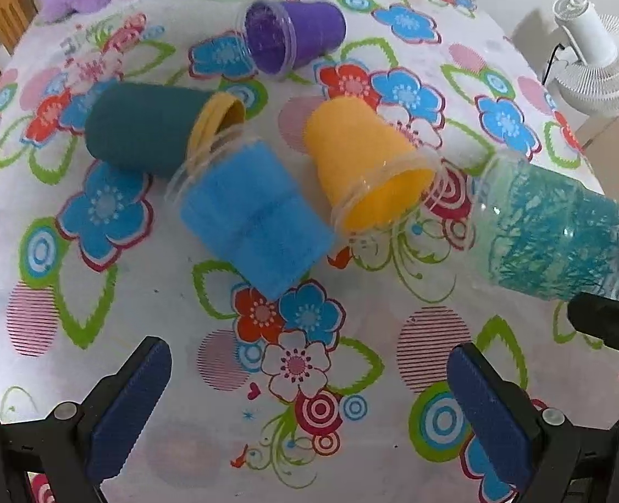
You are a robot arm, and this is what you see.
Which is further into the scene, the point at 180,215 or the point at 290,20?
the point at 290,20
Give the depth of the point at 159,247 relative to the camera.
0.21 m
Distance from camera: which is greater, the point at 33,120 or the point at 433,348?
the point at 33,120
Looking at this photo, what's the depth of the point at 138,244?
0.21 m
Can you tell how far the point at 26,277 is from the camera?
0.19 m
